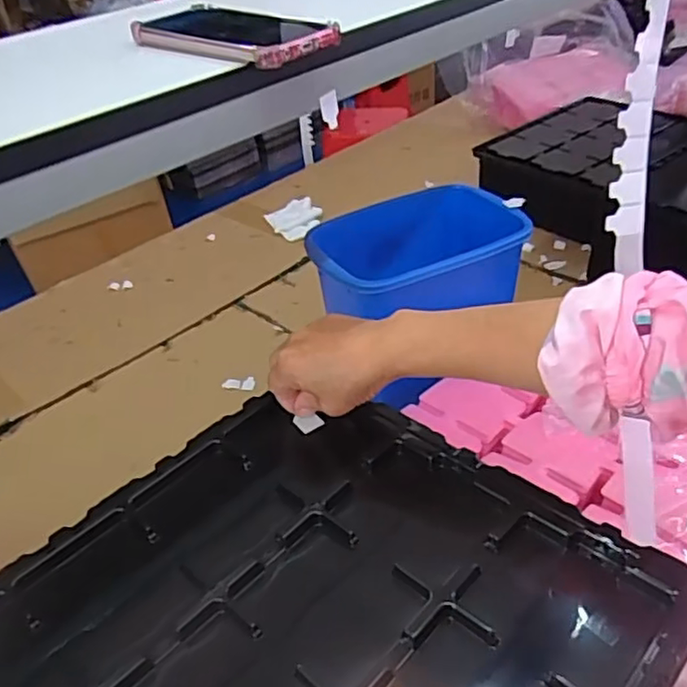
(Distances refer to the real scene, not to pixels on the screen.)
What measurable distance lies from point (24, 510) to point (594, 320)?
0.73m

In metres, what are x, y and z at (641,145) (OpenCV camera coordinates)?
(0.184, -0.120, 0.398)

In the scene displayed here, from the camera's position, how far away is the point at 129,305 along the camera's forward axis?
115.4cm

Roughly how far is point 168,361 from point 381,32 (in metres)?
0.61

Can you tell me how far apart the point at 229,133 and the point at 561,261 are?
0.77m

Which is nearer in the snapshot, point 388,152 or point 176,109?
point 176,109

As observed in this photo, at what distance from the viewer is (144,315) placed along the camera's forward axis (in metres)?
1.14

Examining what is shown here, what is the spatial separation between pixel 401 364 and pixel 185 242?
99.4 cm

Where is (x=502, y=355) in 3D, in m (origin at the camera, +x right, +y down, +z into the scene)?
(0.097, 0.009, 0.381)

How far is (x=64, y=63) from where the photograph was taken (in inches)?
25.78

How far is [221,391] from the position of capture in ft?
3.04

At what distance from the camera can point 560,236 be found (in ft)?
3.79

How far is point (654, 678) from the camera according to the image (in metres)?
0.30

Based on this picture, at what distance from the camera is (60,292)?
116.5 centimetres

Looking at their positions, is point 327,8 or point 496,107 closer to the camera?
point 327,8

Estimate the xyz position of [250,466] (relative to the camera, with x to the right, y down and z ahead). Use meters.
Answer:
(-0.068, 0.092, 0.452)

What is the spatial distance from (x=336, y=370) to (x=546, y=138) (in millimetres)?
1004

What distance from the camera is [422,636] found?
0.33 metres

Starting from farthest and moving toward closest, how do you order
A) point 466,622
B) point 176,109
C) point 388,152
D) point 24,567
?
point 388,152, point 176,109, point 24,567, point 466,622

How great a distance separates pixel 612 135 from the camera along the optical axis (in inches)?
48.39

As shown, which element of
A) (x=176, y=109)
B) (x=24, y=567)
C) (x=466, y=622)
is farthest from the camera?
(x=176, y=109)

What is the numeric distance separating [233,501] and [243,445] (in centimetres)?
4.7
